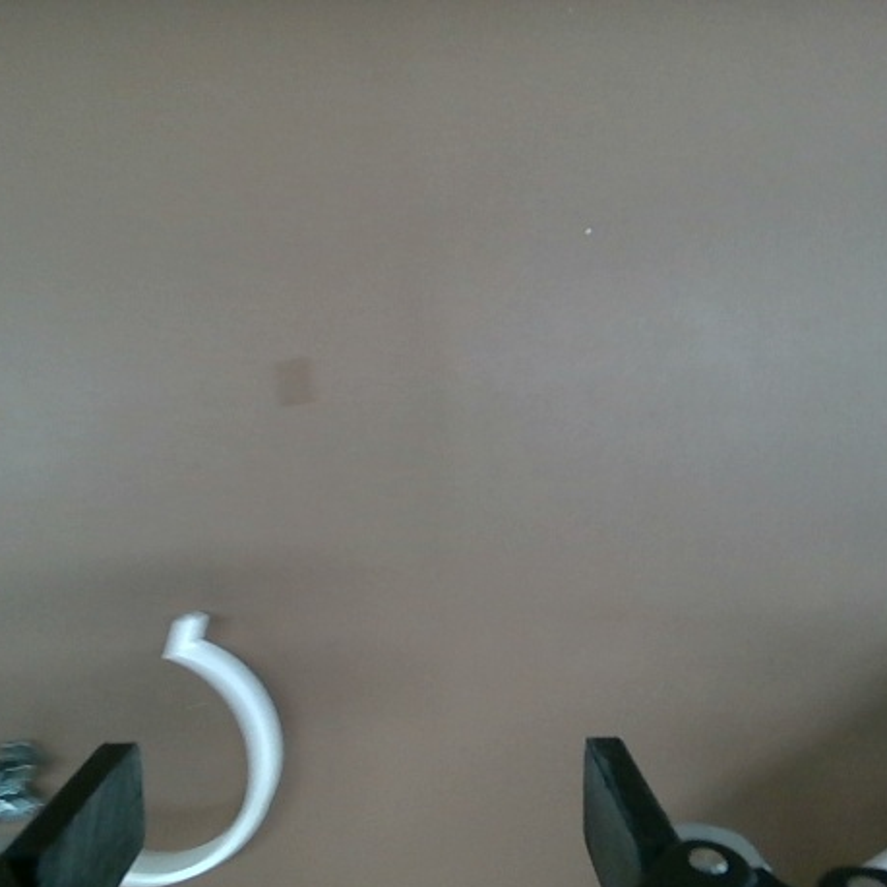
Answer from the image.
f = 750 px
### tcp to the white curved strip along the approach axis, how far
A rough figure will do.
301 mm

### What two moves in the plane perpendicular to the gripper's axis would put the TCP in line with the white curved strip? A rough figure will do.
left 157 mm, down 223 mm

